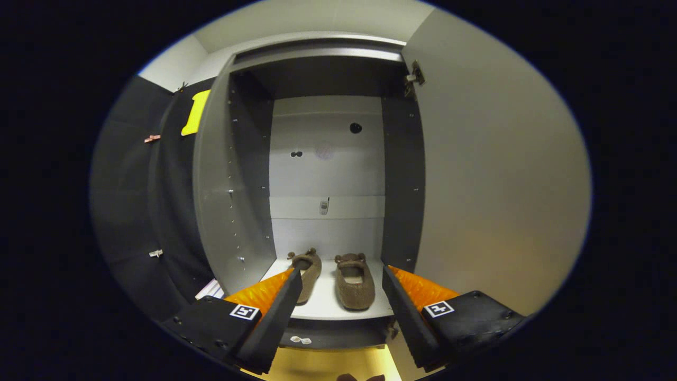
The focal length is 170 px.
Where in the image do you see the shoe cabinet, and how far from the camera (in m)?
(327, 159), 0.488 m

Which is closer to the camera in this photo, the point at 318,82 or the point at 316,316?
the point at 316,316

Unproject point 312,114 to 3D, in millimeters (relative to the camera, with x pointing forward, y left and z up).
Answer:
(469, 94, 293)

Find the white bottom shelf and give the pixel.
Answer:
(325, 306)

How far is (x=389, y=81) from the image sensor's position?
0.362 m

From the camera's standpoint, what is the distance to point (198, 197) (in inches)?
7.75

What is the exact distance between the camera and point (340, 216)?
509mm

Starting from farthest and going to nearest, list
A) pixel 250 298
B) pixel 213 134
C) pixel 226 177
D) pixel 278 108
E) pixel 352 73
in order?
1. pixel 278 108
2. pixel 352 73
3. pixel 226 177
4. pixel 213 134
5. pixel 250 298

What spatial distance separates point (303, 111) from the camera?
0.466m

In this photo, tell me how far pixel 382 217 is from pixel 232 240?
410mm

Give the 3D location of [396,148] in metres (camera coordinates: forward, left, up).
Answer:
(0.389, -0.128, 0.135)

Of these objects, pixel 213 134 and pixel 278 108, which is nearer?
pixel 213 134

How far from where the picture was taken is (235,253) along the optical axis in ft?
0.929

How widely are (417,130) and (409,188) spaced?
0.427ft

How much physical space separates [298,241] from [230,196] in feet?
0.942

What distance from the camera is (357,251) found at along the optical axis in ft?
1.733

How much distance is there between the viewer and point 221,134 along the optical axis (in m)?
0.240

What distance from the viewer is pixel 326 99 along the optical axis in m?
0.464

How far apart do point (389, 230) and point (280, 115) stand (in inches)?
20.31
